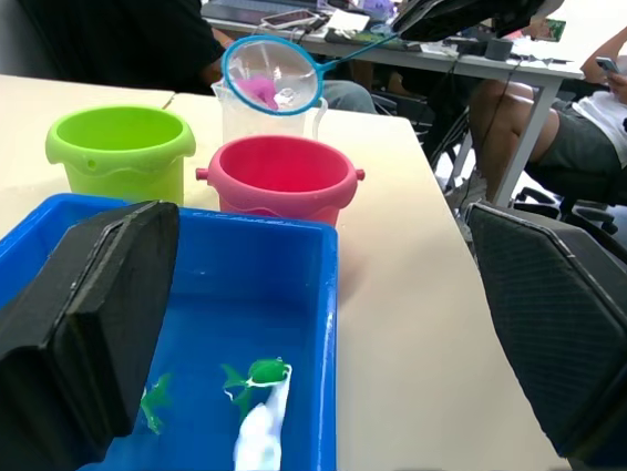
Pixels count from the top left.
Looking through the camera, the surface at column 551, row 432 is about 0.072 m away.
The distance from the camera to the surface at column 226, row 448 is 0.220 m.
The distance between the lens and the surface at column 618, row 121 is 1.291 m.
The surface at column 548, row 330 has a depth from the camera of 0.071 m.
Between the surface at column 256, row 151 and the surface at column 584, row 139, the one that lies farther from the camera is the surface at column 584, row 139.
